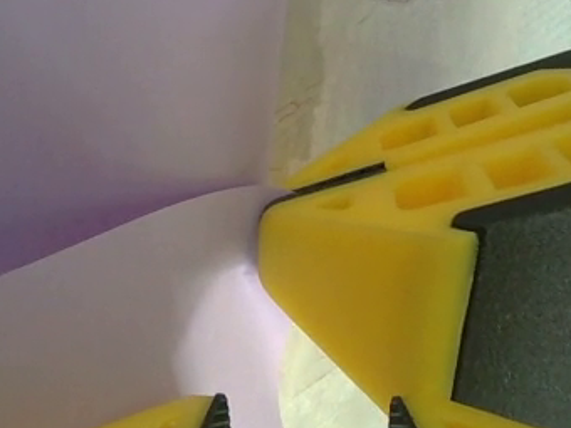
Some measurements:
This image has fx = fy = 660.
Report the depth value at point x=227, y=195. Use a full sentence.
In camera coordinates, point x=227, y=195 has a depth of 10.5 cm.

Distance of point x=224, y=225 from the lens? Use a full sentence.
The depth of point x=224, y=225 is 10.6 cm.

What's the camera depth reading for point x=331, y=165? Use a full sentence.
The distance between the lens and point x=331, y=165 is 11.4 cm.

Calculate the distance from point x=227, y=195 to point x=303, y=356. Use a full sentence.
Point x=227, y=195 and point x=303, y=356 sit about 6.6 cm from each other.

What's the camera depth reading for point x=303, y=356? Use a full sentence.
In this image, the depth of point x=303, y=356 is roughly 15.8 cm.

